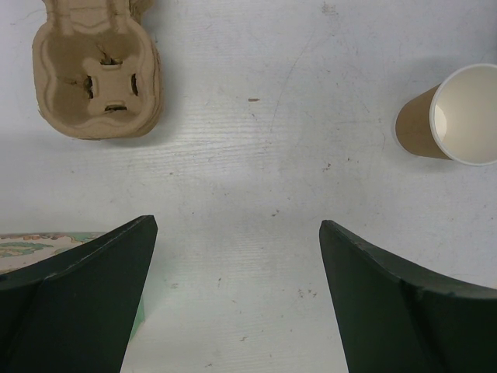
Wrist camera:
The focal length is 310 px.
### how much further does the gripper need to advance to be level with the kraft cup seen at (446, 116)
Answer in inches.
approximately 8.1 inches

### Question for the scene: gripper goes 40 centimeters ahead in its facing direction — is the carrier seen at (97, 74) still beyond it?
nope

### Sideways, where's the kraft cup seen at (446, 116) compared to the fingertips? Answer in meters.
right 0.231 meters

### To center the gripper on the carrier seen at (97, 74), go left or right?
left

